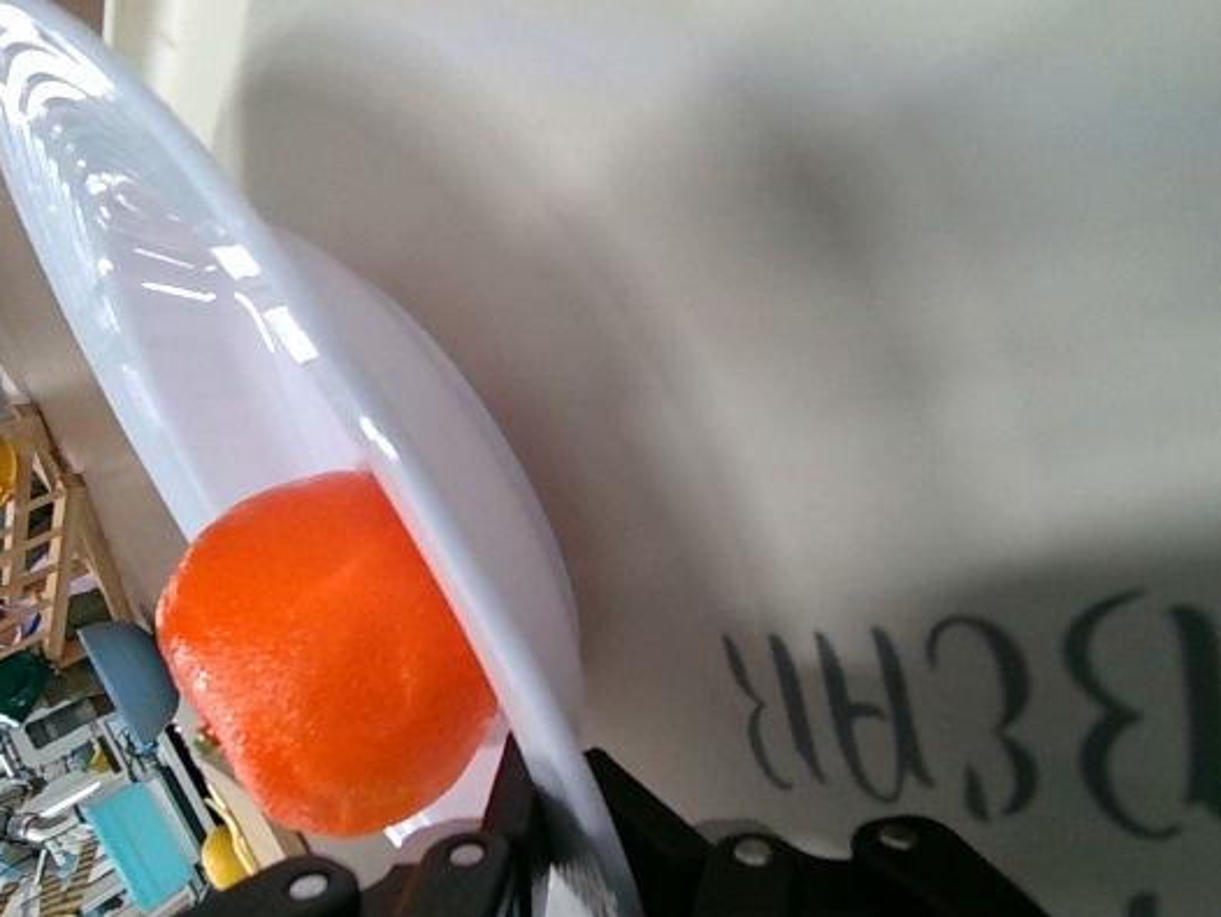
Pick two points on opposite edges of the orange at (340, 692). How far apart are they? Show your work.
Actual size ≈ 6.5 cm
Opposite edges: (235, 507), (410, 813)
Size in the image = √((410 - 235)² + (813 - 507)²) = 353 px
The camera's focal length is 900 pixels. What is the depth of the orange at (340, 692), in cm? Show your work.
Distance from the camera = focal length · actual size / size in the image = 900 · 6.5 / 353 = 16.6 cm
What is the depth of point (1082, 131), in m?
0.080
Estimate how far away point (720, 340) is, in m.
0.126
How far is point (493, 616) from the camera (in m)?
0.113
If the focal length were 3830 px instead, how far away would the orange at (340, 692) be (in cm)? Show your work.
Distance from the camera = focal length · actual size / size in the image = 3830 · 6.5 / 353 = 70.5 cm
